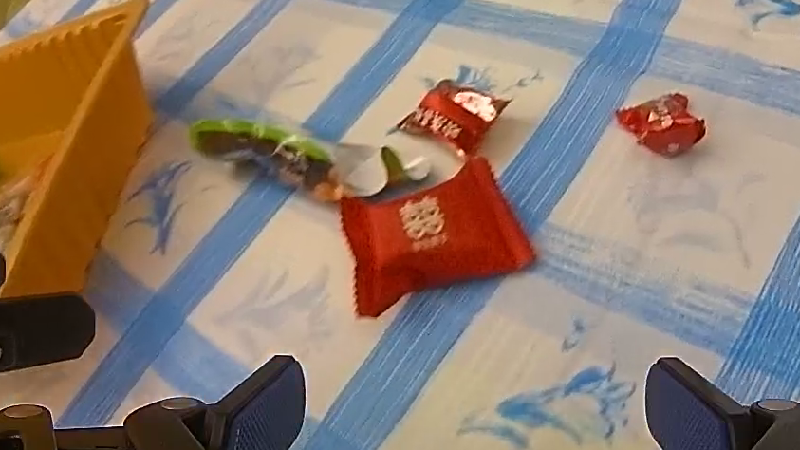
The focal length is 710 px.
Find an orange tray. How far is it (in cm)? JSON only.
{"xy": [89, 113], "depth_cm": 30.7}
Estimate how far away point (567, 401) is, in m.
0.229
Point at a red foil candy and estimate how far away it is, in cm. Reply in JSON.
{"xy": [456, 113], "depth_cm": 30.7}
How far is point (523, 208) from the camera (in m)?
0.284
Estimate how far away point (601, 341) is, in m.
0.239
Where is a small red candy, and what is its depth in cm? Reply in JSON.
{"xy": [660, 124], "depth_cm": 26.7}
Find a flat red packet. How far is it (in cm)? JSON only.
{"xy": [433, 243], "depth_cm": 25.6}
